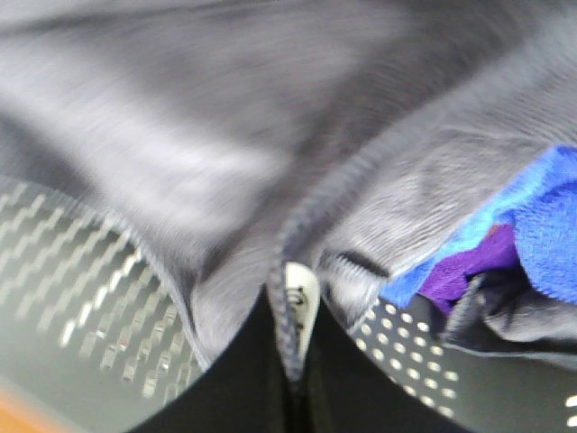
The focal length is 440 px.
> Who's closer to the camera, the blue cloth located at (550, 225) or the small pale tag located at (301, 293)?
the small pale tag
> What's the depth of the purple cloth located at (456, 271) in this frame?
9.2 inches
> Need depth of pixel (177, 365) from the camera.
7.8 inches
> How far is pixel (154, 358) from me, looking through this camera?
7.8 inches
